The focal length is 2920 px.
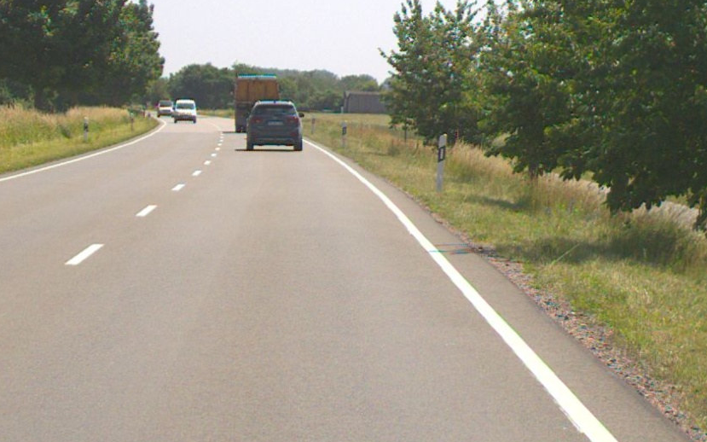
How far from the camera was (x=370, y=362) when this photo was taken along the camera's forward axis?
17246 mm

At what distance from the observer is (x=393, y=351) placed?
59.1 ft

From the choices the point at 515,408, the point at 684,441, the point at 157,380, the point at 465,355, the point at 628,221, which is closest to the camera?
the point at 684,441

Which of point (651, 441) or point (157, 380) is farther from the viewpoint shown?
point (157, 380)

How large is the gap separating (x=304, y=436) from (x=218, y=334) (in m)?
5.60

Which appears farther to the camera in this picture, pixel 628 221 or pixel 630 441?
pixel 628 221

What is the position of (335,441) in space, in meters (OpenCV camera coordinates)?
(-0.08, 0.98, 13.15)

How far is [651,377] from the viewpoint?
16.7 m

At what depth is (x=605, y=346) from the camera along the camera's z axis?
1846cm

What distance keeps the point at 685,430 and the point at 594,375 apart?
9.21 feet

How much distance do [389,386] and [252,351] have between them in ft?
8.33

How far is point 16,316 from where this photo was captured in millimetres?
20334

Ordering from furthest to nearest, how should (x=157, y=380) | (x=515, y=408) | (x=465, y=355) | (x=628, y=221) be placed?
1. (x=628, y=221)
2. (x=465, y=355)
3. (x=157, y=380)
4. (x=515, y=408)

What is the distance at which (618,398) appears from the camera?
15168 millimetres

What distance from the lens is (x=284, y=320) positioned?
2044 cm

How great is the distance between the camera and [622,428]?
45.3ft

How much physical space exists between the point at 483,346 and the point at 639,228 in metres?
16.6

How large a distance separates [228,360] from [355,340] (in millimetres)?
1679

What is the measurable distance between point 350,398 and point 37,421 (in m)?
1.95

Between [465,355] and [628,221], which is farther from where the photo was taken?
[628,221]

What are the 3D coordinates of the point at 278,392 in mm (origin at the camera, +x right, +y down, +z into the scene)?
(-396, 895, 15456)

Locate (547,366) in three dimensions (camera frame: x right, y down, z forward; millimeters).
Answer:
(1119, 834, 16919)

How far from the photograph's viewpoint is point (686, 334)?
20.2m
